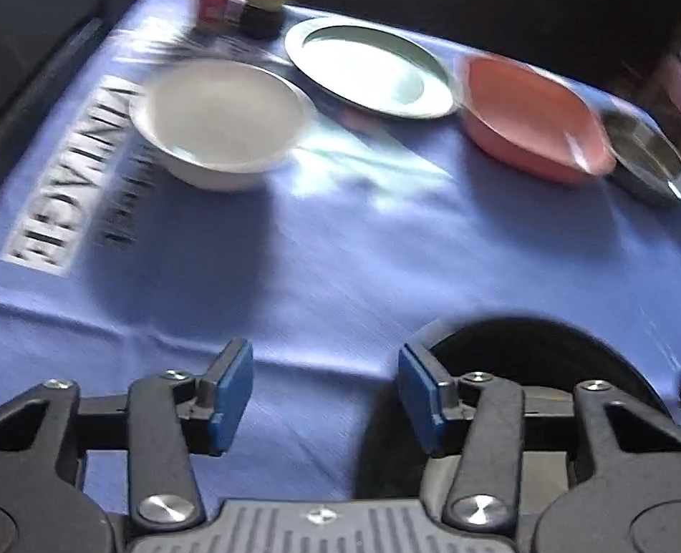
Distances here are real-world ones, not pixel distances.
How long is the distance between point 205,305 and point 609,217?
31.8 cm

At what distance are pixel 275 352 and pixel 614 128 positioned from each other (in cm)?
41.7

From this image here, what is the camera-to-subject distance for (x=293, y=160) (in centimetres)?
33.8

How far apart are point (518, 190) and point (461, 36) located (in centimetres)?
126.8

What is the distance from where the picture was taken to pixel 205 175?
0.273 m

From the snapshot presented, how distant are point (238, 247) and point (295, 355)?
7.1cm

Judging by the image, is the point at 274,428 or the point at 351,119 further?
the point at 351,119

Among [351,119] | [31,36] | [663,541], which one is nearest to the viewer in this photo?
[663,541]

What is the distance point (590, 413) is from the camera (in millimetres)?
87

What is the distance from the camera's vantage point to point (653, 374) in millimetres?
302

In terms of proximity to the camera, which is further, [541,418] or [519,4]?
[519,4]

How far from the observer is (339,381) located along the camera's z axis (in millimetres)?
249

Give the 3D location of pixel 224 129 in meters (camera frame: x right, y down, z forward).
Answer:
(-0.073, -0.091, 0.323)

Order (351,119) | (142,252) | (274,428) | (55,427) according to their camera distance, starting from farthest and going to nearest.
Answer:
1. (351,119)
2. (142,252)
3. (274,428)
4. (55,427)

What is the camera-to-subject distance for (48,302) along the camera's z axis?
9.04 inches

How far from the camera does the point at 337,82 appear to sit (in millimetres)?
406

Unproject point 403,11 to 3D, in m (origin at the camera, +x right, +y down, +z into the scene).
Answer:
(0.186, -0.756, 1.399)

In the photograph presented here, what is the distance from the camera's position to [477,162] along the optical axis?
0.389 metres

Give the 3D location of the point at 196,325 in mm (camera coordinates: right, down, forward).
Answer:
(-68, 24, 248)

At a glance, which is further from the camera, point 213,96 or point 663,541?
point 213,96

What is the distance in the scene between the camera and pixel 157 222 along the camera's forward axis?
0.281 meters

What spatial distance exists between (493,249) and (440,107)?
0.485 feet

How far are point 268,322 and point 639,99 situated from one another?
1.268 meters
